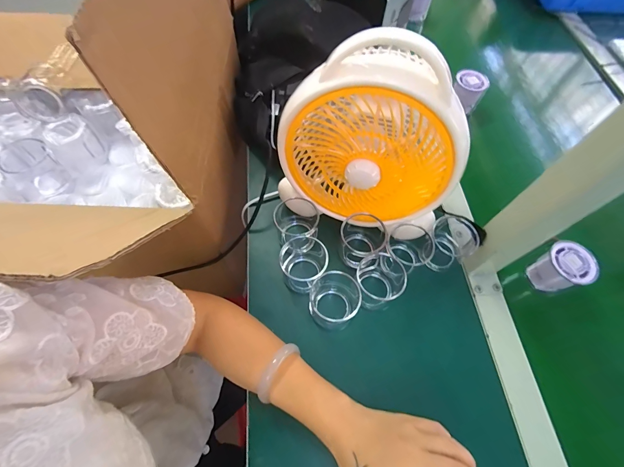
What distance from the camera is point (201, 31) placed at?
16.10 inches

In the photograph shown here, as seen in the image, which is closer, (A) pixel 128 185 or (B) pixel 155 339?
(B) pixel 155 339

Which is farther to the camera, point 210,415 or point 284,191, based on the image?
point 210,415

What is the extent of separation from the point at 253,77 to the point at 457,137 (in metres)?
0.406

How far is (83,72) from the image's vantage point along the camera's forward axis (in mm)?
487

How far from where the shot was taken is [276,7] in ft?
1.988

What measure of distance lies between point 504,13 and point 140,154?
107.0 cm

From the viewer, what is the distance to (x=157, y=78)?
0.972 ft

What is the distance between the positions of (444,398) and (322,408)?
0.177 meters

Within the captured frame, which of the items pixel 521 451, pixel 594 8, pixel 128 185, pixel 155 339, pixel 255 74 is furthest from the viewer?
pixel 594 8

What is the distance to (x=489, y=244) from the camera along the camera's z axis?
0.384 m

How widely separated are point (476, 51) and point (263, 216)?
5.479 ft

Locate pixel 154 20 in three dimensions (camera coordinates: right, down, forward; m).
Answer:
(-0.140, -0.188, 0.278)

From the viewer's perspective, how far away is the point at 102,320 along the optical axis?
240 mm

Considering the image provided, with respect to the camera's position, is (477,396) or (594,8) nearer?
(477,396)

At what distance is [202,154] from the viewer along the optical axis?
40.5 cm

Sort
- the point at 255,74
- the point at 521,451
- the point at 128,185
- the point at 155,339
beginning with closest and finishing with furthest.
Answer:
the point at 155,339, the point at 521,451, the point at 128,185, the point at 255,74

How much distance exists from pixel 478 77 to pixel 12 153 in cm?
72.7

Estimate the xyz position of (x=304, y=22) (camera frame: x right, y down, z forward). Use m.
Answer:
(-0.013, -0.393, 0.585)

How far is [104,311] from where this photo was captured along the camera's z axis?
243 millimetres

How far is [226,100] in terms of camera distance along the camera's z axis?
0.489m

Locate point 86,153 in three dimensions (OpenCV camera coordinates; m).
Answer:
(-0.325, -0.116, 0.452)

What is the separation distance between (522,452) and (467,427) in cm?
5.5
